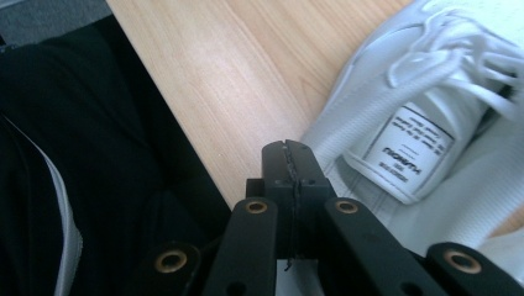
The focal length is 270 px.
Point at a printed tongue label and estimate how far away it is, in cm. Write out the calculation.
Pixel: (412, 144)
Edge pixels: (387, 179), (428, 121)
Size in the image = sqrt((428 - 387)**2 + (179 - 121)**2) = 71 px
Physical size ~ 4.4 cm
Depth = focal length * physical size / size in the image = 270 * 4.4 / 71 = 16.7 cm
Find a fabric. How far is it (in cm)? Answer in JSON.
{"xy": [82, 101], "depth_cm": 26.1}
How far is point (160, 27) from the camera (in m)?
0.22
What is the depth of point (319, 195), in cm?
8.2
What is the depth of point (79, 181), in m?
0.24
